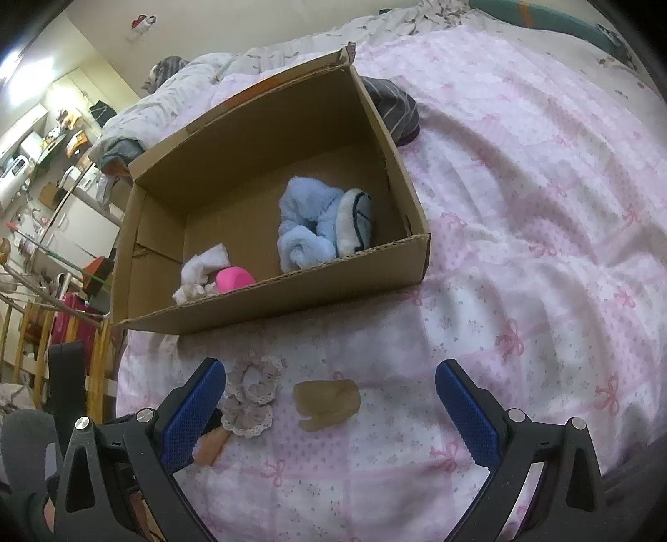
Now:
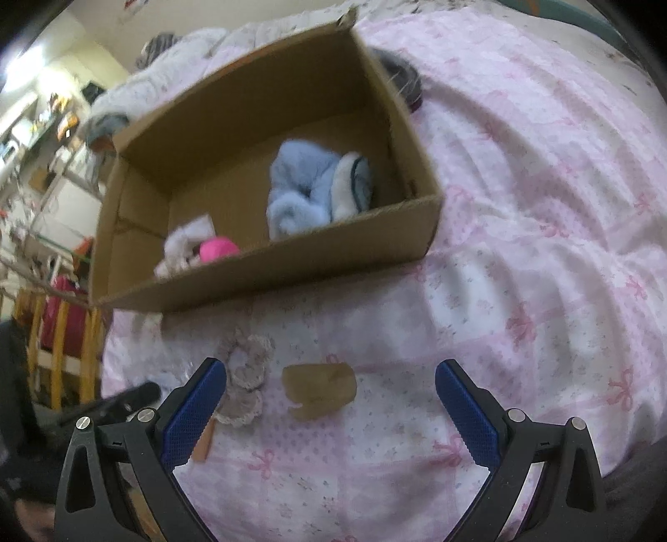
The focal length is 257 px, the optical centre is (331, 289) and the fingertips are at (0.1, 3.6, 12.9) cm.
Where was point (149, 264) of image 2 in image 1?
[168, 290]
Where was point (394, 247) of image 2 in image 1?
[392, 275]
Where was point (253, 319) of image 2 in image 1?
[265, 341]
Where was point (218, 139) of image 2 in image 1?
[230, 171]
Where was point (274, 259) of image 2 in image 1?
[284, 288]
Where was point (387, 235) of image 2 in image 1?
[384, 267]
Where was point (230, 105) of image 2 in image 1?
[241, 139]
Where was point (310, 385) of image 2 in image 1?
[318, 399]
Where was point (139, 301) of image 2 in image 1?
[157, 324]
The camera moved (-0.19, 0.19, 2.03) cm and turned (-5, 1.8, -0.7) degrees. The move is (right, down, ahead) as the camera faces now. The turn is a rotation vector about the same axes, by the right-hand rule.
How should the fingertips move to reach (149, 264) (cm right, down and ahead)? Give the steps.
In image 1: (168, 290)
Lens distortion: too large to triangulate
Depth: about 23.8 cm
Right of the camera: about -20.6 cm
Down from the camera: about -2.8 cm
From the fingertips = (right, down, depth) - fingertips = (-20.6, -2.8, 23.8) - (0.1, 3.6, 12.9) = (-20.7, -6.4, 10.9) cm
Would closing now pinch that exact spot? no
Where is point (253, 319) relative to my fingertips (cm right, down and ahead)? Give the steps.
In image 1: (265, 341)
Lens distortion: small
Corrected for the turn = (265, 341) rotated by (5, -1.8, 0.7) degrees = (257, 317)
Disparity in x = 257 - 253 = 4 px, too small to triangulate
Depth: about 19.0 cm
Right of the camera: about -6.0 cm
Down from the camera: about 2.3 cm
From the fingertips = (right, down, depth) - fingertips = (-6.0, 2.3, 19.0) - (0.1, 3.6, 12.9) = (-6.1, -1.3, 6.1) cm
Would closing now pinch that exact spot? no
